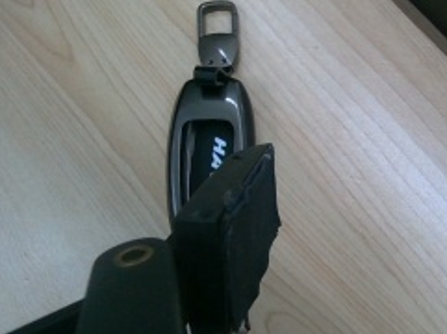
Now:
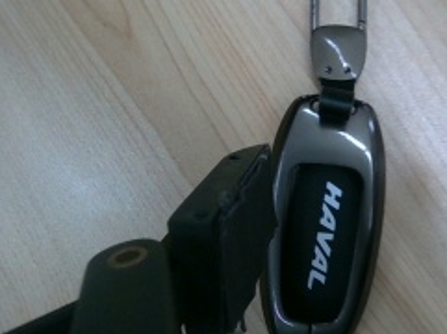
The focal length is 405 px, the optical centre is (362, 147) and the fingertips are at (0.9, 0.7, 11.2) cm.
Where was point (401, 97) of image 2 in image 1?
[269, 78]
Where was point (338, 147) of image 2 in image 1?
[215, 108]
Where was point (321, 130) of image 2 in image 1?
[203, 98]
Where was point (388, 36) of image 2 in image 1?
[255, 37]
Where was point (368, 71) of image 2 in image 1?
[243, 63]
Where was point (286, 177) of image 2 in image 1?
[180, 132]
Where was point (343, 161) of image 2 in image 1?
[219, 117]
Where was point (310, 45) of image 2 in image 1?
[198, 47]
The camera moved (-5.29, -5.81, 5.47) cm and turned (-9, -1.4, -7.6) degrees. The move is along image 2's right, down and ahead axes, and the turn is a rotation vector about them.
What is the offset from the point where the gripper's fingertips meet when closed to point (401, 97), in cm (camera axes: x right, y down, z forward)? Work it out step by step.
Match in image 1: (269, 78)
Lens distortion: small
With the camera's turn undone = (269, 78) rotated by (9, 1.4, 7.6) degrees = (290, -1)
Parallax in x = 290 - 401 = -111 px
Pixels from centre = 290 - 362 = -72 px
Depth = (focal length * move right - pixels from centre * move ahead) / parallax = (405 * (-5.29) - (-72) * 5.47) / (-111) = (-2142.45 - (-393.84)) / (-111) = -1748.61 / (-111) = 15.8 cm
Right of the camera = (x - centre x) * depth / focal length = (401 - 362) * 15.8 / 405 = 1.5 cm
Down from the camera = (y - centre y) * depth / focal length = (97 - 147) * 15.8 / 405 = -2.0 cm
Offset = (right, down, depth) - fingertips = (1.5, -2.0, 15.8) - (0.9, 0.7, 11.2) = (0.6, -2.7, 4.6) cm
Between the fingers? no
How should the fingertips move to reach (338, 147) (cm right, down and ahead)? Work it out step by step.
Match in image 1: (215, 108)
Lens distortion: small
With the camera's turn undone = (215, 108) rotated by (9, 1.4, 7.6) degrees = (232, 24)
Parallax in y = 24 - 147 = -123 px
Pixels from centre = 24 - 147 = -123 px
Depth = (focal length * move down - pixels from centre * move ahead) / parallax = (405 * (-5.81) - (-123) * 5.47) / (-123) = (-2353.05 - (-672.81)) / (-123) = -1680.24 / (-123) = 13.7 cm
Right of the camera = (x - centre x) * depth / focal length = (338 - 362) * 13.7 / 405 = -0.8 cm
Down from the camera = (y - centre y) * depth / focal length = (147 - 147) * 13.7 / 405 = 0.0 cm
Offset = (right, down, depth) - fingertips = (-0.8, 0.0, 13.7) - (0.9, 0.7, 11.2) = (-1.7, -0.7, 2.5) cm
Between the fingers? no
